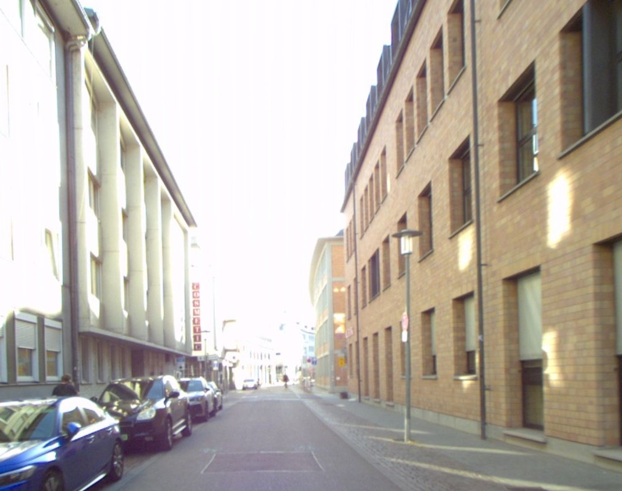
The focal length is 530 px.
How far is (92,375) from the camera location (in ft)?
52.1

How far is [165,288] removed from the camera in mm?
29376

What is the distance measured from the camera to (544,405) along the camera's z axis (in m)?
9.66

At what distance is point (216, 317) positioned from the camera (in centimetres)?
4711

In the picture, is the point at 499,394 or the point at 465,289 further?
the point at 465,289

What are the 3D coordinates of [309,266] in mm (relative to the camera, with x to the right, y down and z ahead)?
(-426, 2486, 60517)

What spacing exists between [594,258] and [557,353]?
1747 mm

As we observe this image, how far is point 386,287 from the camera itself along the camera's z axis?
23759mm

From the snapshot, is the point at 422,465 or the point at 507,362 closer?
the point at 422,465

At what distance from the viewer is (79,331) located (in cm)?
1459

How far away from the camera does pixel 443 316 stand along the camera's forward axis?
15.2 m

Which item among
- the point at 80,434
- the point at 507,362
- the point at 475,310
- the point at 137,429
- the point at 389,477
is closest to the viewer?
the point at 80,434

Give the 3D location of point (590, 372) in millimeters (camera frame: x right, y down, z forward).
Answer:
(4325, 2023, 8514)

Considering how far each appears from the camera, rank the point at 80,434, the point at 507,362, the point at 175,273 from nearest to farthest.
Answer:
the point at 80,434 < the point at 507,362 < the point at 175,273

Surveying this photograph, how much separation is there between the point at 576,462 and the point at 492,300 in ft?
13.8

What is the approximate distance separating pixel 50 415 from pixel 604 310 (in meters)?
8.24

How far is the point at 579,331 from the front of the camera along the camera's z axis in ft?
29.3

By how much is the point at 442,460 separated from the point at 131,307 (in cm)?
1582

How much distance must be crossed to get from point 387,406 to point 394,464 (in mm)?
13486

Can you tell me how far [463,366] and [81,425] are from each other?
1055 cm

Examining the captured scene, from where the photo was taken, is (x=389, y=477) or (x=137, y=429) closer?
(x=389, y=477)

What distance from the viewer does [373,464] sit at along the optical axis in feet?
30.9

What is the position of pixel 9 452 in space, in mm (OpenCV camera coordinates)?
(-3481, 2307, 5391)
